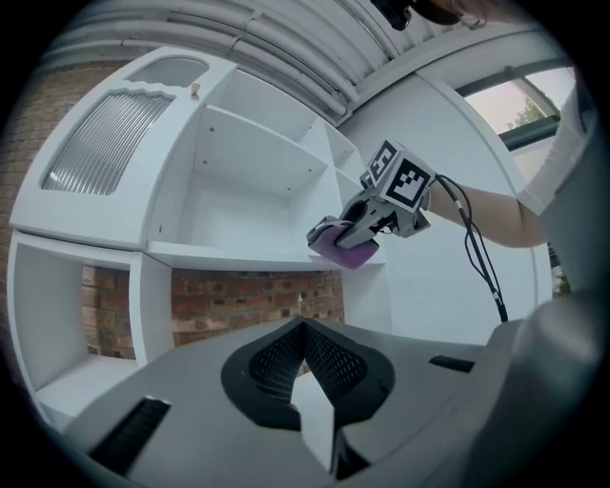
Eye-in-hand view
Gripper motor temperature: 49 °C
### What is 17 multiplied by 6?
17 multiplied by 6 is 102.

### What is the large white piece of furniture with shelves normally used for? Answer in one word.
Storage

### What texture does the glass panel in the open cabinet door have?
The glass has a ribbed texture of parallel lines.

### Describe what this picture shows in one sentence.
A fisheye view shows a white cabinet with an open door in front of a brick wall, while a hand-held gripper with square black-and-white markers holds something purple near the shelves.

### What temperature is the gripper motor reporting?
49 °C

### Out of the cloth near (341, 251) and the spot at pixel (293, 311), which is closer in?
The cloth near (341, 251).

